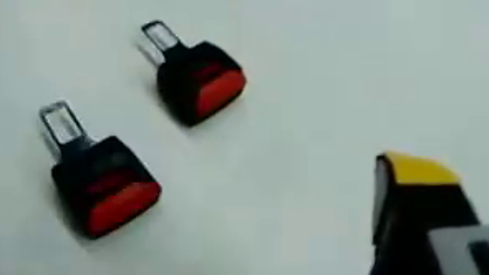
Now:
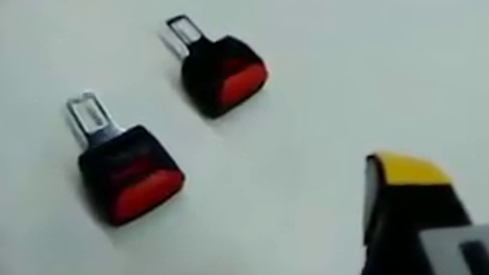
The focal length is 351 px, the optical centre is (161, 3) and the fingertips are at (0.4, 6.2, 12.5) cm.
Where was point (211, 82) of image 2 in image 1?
[187, 89]
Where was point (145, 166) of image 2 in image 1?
[119, 178]
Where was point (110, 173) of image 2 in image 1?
[84, 184]
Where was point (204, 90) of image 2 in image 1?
[180, 98]
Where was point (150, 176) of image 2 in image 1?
[124, 188]
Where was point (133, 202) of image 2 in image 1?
[108, 215]
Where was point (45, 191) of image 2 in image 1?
[19, 202]
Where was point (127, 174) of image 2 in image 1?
[101, 187]
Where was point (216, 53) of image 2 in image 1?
[192, 60]
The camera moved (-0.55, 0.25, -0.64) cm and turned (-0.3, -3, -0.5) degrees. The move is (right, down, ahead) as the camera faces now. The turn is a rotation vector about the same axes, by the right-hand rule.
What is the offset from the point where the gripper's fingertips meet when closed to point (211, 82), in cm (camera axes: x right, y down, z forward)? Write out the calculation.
Same point in image 1: (187, 89)
Lens distortion: small
With the camera's turn undone = (187, 89) rotated by (0.3, 3, 0.5) degrees = (205, 88)
Shift in x = 205 - 211 = -6 px, too small to triangulate
Estimated depth ~ 22.7 cm
Right of the camera = (x - centre x) * depth / focal length = (211 - 161) * 22.7 / 351 = 3.2 cm
Down from the camera = (y - centre y) * depth / focal length = (82 - 3) * 22.7 / 351 = 5.1 cm
Offset = (right, down, depth) - fingertips = (3.2, 5.1, 22.7) - (0.4, 6.2, 12.5) = (2.8, -1.1, 10.2) cm
Between the fingers? no
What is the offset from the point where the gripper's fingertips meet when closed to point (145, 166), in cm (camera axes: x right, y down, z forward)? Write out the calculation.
Same point in image 1: (119, 178)
Lens distortion: too large to triangulate
Estimated depth ~ 17.7 cm
Right of the camera ~ -0.9 cm
Down from the camera ~ 8.9 cm
Offset = (right, down, depth) - fingertips = (-0.9, 8.9, 17.7) - (0.4, 6.2, 12.5) = (-1.3, 2.7, 5.2) cm
Between the fingers? no
